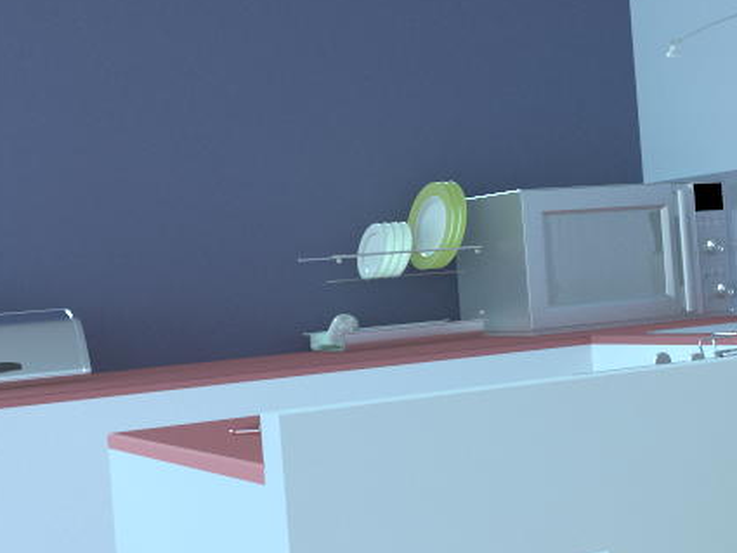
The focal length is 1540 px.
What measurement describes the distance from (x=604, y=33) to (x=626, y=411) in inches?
109

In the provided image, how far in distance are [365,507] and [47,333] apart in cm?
193

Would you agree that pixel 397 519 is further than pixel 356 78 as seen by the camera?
No

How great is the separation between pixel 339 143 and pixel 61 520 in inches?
51.7

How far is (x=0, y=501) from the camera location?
290 centimetres

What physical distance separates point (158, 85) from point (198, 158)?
0.19m

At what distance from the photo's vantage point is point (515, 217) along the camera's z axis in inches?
144

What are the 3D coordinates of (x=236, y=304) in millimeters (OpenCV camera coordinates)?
(-314, 67, 3732)

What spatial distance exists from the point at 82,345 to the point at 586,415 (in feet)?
6.22

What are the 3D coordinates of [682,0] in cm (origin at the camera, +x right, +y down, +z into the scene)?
(83, -73, 402)

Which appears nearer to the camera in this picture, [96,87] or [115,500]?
[115,500]

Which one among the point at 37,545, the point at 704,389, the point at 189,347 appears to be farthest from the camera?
the point at 189,347

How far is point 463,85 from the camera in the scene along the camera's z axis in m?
4.01

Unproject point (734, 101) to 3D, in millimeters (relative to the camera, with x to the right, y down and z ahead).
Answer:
(929, -446, 3851)

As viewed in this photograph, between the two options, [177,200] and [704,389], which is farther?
[177,200]

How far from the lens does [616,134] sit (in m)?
4.20

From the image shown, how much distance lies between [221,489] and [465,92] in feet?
8.42

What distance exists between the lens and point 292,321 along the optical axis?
3.79 meters

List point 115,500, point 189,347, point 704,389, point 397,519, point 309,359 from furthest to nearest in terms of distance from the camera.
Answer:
point 189,347
point 309,359
point 115,500
point 704,389
point 397,519

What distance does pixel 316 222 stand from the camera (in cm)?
383

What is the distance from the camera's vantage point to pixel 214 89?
373 centimetres

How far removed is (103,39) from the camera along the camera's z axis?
143 inches

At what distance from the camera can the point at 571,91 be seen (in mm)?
4148
